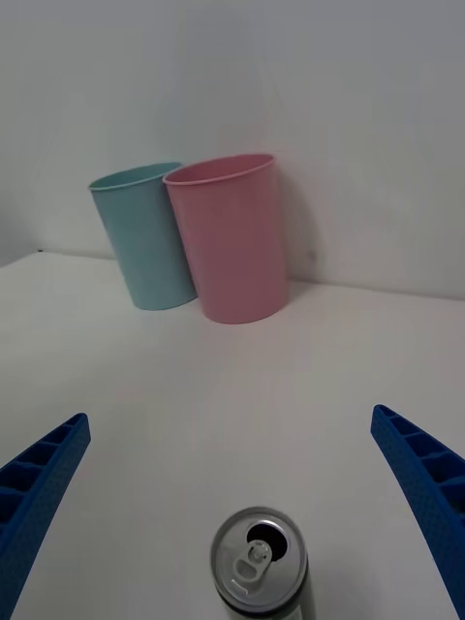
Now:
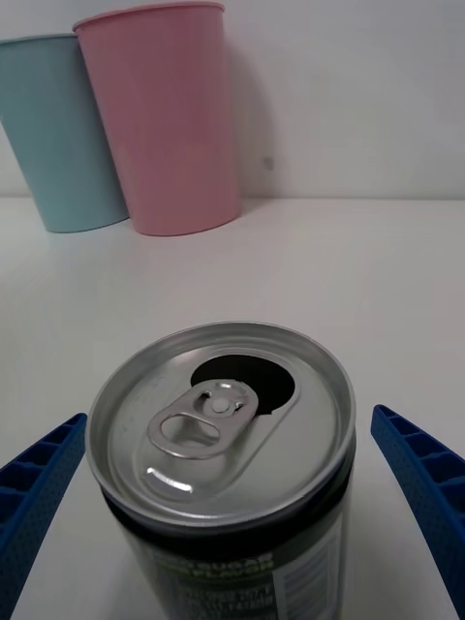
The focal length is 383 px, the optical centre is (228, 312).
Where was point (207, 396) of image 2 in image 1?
[252, 548]
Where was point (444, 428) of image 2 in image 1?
[401, 531]
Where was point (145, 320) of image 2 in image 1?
[214, 413]
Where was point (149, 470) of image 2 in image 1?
[232, 580]
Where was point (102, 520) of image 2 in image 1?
[194, 566]
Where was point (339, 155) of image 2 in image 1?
[371, 257]
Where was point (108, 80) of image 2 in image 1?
[188, 219]
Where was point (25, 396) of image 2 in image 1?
[140, 472]
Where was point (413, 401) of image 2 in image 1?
[386, 507]
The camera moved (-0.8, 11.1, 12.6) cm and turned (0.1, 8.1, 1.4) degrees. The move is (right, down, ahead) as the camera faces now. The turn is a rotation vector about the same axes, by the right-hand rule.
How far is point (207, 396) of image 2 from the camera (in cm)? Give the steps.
In image 1: (252, 548)
Lens distortion: small
With the camera's turn undone = (252, 548) rotated by (-0.1, -8.1, -1.4) degrees = (204, 549)
Disparity in y = 549 − 396 = 153 px
Pixels from centre = 549 − 312 = 237 px
Depth = (focal length × move down − pixels from centre × move ahead) / disparity = (383 × 11.1 − 237 × 12.6) / 153 = (4251.3 − 2986.2) / 153 = 1265.1 / 153 = 8.3 cm
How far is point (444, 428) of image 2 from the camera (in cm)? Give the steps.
In image 1: (401, 531)
Lens distortion: small
With the camera's turn undone = (401, 531) rotated by (-0.1, -8.1, -1.4) degrees = (344, 517)
Disparity in x = 344 − 444 = -100 px
Pixels from centre = 344 − 228 = 116 px
Depth = (focal length × move right − pixels from centre × move ahead) / disparity = (383 × (-0.8) − 116 × 12.6) / (-100) = (-306.4 − 1461.6) / (-100) = -1768 / (-100) = 17.7 cm
